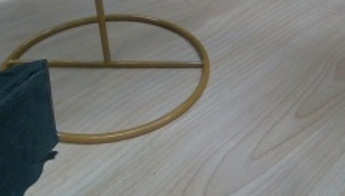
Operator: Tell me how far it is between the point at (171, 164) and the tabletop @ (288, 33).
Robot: about 18.3 centimetres
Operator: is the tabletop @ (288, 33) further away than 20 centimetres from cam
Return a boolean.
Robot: true
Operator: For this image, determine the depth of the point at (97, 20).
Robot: about 32.0 centimetres
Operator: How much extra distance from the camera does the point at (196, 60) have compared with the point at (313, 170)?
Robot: about 8.1 centimetres
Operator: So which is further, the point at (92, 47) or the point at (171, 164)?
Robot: the point at (92, 47)
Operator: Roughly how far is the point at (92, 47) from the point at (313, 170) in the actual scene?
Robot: about 19.5 centimetres
